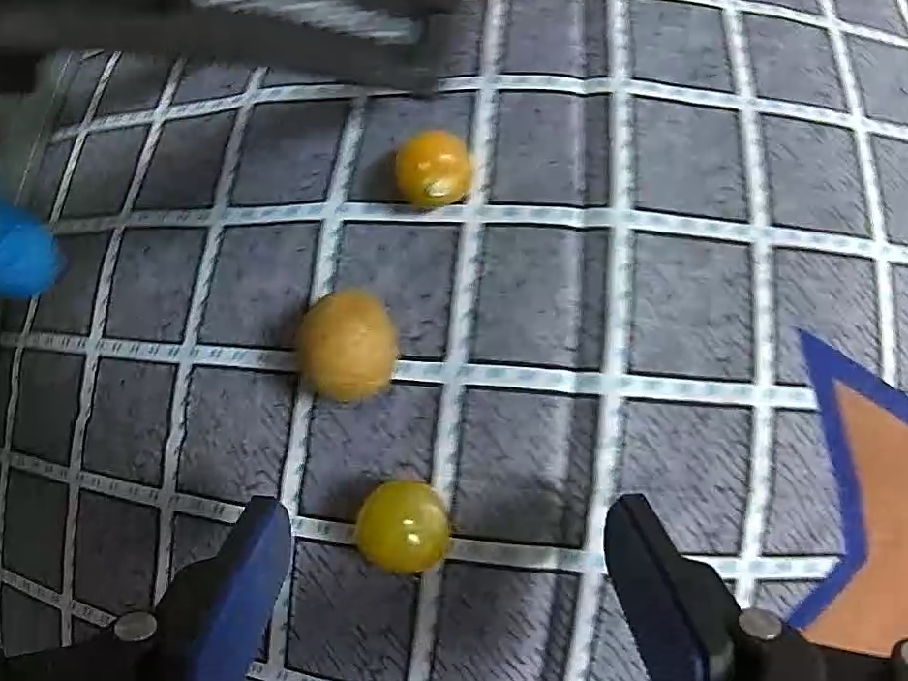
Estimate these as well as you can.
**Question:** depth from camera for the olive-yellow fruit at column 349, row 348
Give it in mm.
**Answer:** 133 mm

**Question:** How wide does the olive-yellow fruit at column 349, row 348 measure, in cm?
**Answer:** 2.3 cm

